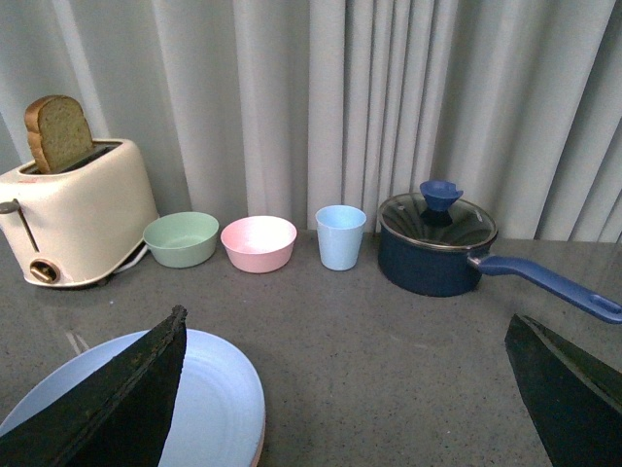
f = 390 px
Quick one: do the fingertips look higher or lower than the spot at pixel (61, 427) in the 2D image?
higher
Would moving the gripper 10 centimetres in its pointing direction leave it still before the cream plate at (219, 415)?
yes
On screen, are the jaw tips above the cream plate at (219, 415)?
yes
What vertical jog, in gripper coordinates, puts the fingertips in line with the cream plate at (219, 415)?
down by 25.5 centimetres
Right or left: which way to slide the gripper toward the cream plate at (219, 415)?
left
